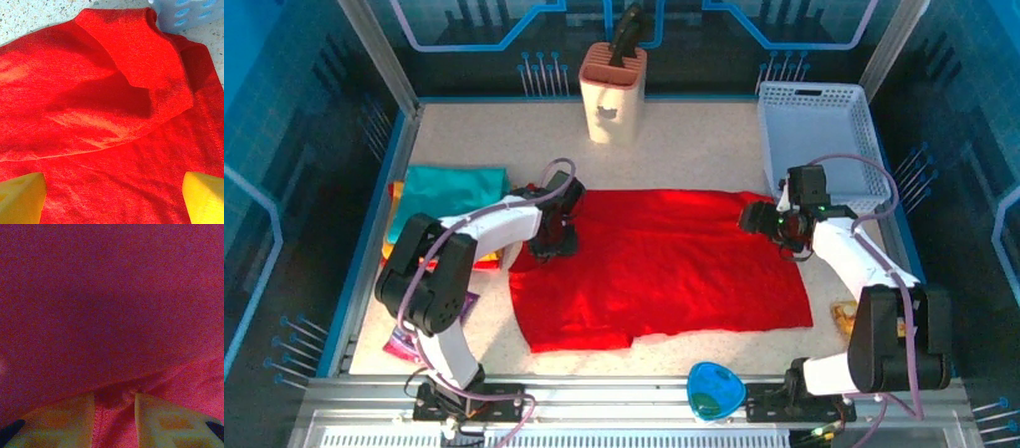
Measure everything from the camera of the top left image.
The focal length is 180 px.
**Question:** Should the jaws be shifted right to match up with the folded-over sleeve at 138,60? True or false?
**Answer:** True.

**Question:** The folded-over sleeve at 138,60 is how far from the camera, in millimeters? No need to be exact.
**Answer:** Close to 116 millimeters.

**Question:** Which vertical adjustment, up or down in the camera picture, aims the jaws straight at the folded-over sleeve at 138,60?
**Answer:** The answer is up.

